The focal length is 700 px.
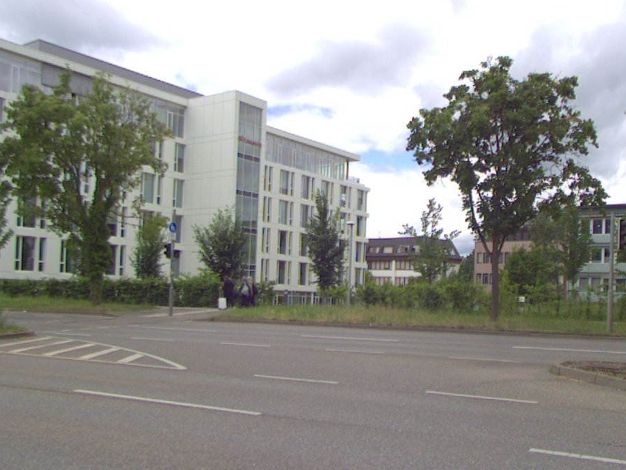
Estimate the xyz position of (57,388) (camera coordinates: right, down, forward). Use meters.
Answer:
(-3.29, 1.92, 9.03)

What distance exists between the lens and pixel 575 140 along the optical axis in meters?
22.3

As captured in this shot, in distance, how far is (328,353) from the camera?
14394 millimetres

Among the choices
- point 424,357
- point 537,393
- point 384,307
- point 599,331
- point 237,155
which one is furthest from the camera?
point 237,155

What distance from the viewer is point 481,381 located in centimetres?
1036

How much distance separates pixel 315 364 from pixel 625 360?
5590mm

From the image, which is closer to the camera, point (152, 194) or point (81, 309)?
point (81, 309)

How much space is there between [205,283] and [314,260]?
22.9 ft

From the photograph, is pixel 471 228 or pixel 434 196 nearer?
pixel 471 228

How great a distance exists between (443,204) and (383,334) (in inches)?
736

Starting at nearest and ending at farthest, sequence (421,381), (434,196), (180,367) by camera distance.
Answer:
(421,381), (180,367), (434,196)

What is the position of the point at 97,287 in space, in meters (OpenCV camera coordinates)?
(-12.71, 3.05, 41.77)

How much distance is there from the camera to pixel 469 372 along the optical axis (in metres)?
11.4

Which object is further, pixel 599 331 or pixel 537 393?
pixel 599 331

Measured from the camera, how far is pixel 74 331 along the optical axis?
20060mm

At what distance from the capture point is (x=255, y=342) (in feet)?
55.5

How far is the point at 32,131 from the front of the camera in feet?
102

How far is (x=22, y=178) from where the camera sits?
30.3 m

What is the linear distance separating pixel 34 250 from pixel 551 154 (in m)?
48.3

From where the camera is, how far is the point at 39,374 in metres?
10.5

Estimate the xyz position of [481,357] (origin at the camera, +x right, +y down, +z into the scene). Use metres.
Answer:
(3.44, 2.40, 13.90)

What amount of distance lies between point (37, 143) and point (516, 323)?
2176 centimetres

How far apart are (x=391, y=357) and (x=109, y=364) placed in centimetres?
535
